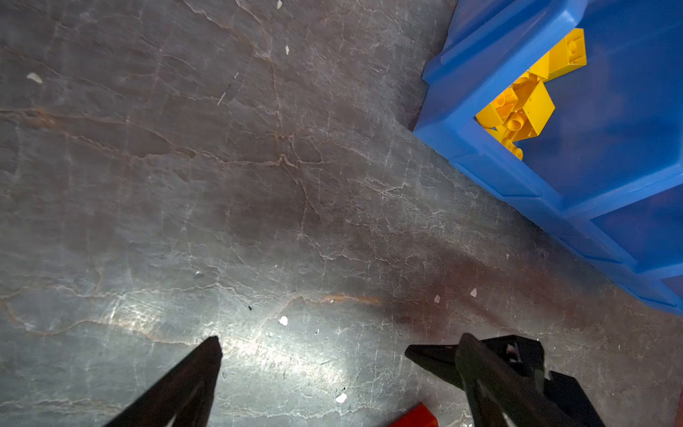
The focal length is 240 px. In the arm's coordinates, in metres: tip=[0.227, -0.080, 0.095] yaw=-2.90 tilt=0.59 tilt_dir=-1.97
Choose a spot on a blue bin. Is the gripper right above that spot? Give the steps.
Blue bin: pixel (481, 155)
Where the gripper would land: (291, 286)
Gap right in the picture: about 0.128 m
Gap up in the picture: about 0.089 m
Picture right, in the arm's axes = (cos(yaw), sin(yaw)) = (cos(-2.90), sin(-2.90)) = (-0.971, -0.239)
Picture up, in the arm's axes = (-sin(yaw), cos(yaw)) = (0.239, -0.971)
Move = gap right * picture right + gap up * picture up = 0.128 * (-0.971, -0.239) + 0.089 * (0.239, -0.971) = (-0.103, -0.117) m
New position = tip + move = (0.227, -0.080) + (-0.103, -0.117) = (0.124, -0.197) m
Distance to move = sqrt((-0.103)^2 + (-0.117)^2) = 0.156 m
Lined up (within 0.02 m)? 0.156 >= 0.02, so no
